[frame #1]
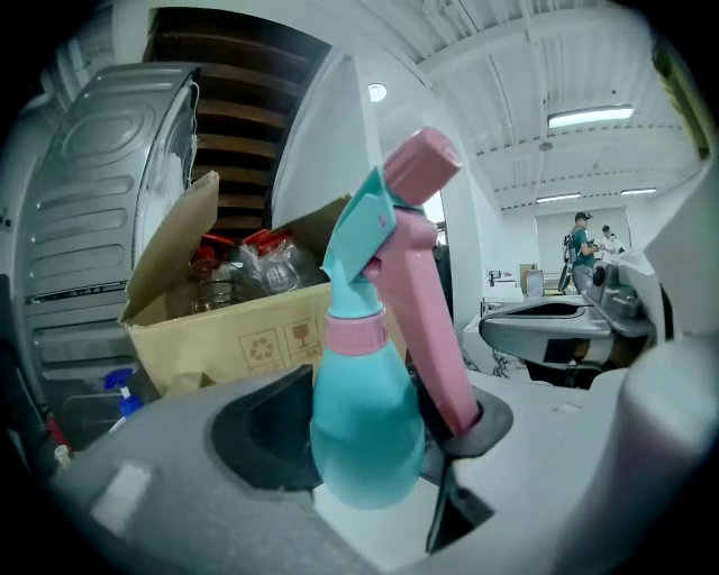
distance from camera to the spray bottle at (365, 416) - 77 mm
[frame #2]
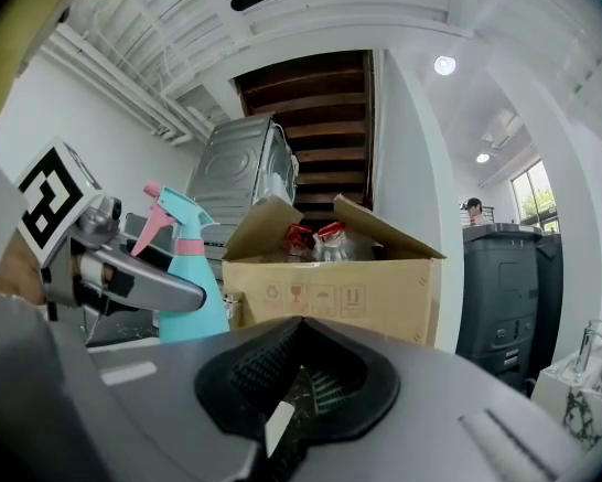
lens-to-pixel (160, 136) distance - 1624 mm
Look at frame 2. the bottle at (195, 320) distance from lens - 130 mm
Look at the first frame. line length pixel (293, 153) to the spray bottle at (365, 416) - 1919 mm
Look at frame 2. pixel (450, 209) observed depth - 482 mm
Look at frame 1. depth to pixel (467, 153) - 1863 mm
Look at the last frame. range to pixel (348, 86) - 1129 mm
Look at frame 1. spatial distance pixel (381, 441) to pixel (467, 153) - 3111 mm
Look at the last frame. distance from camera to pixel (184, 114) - 1387 mm
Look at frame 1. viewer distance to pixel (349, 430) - 78 mm
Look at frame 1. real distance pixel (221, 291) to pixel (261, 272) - 120 mm
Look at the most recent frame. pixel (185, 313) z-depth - 126 mm
